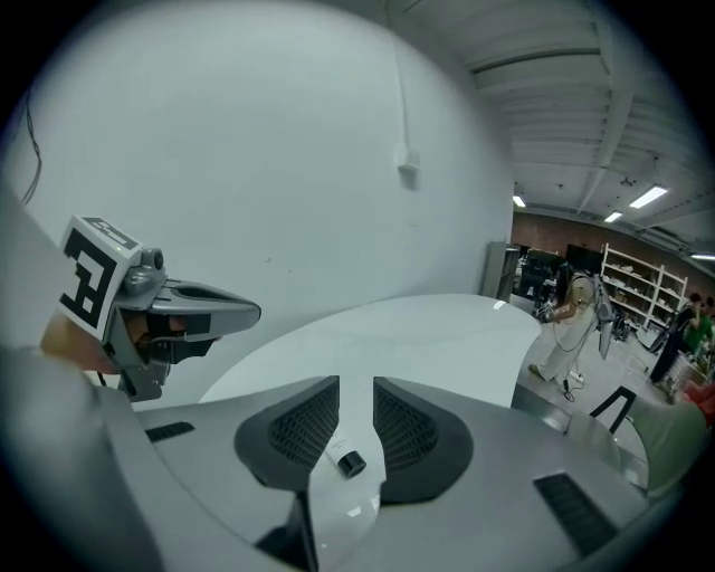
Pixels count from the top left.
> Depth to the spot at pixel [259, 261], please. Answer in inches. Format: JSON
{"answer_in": 17.2}
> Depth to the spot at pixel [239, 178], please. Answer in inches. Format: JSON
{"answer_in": 13.4}
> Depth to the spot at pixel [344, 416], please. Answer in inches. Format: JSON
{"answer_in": 10.0}
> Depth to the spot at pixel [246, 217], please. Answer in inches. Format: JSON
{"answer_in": 15.1}
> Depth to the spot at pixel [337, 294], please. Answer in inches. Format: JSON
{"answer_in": 23.6}
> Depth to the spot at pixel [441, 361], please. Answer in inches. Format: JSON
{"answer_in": 14.6}
